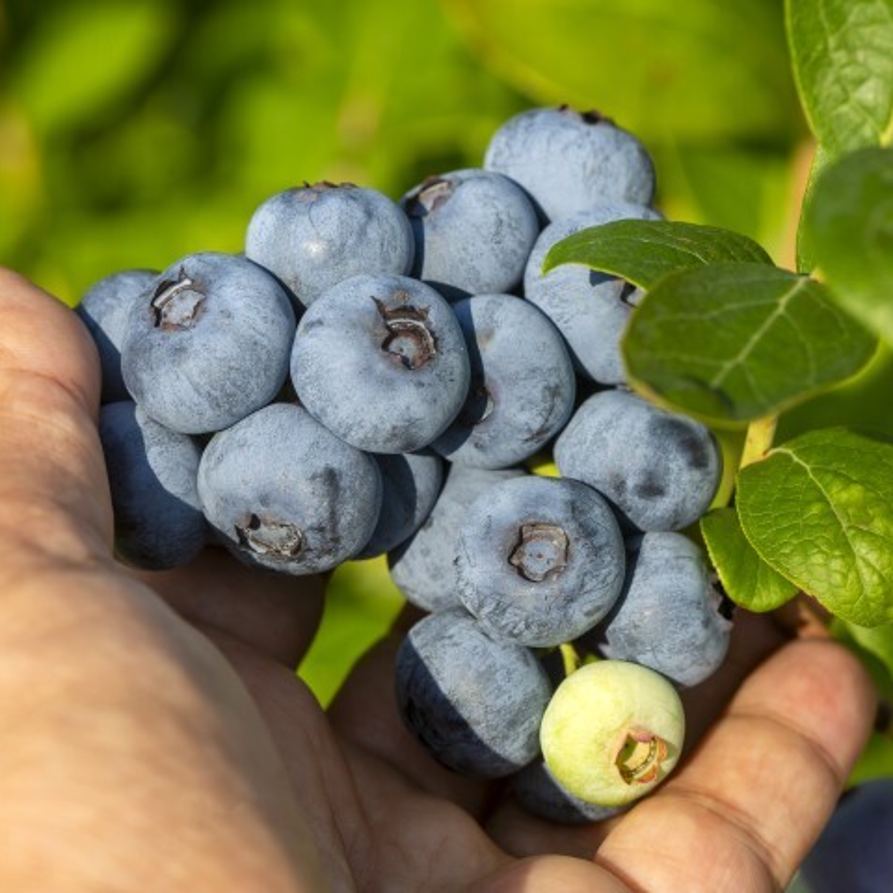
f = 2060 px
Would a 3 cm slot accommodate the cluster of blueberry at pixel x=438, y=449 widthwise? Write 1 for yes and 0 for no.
0
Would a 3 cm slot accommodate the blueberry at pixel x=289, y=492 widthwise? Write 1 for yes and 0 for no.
1
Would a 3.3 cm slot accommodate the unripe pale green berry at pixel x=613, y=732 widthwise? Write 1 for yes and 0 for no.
1
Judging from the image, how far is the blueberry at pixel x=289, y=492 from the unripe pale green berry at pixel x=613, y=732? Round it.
It's about 4 cm.
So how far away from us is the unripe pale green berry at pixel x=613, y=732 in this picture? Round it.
I'd say 21 cm.
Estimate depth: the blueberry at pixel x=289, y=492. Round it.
Roughly 20 cm.
